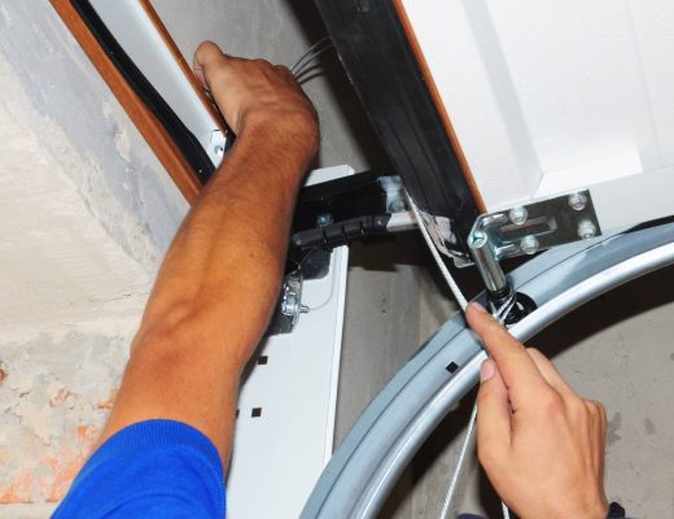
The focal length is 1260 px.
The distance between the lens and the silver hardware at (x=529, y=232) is 4 feet.
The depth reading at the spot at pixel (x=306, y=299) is 5 feet.
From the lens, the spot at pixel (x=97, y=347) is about 5 feet away.
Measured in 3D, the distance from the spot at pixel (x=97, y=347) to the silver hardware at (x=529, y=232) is 2 feet.
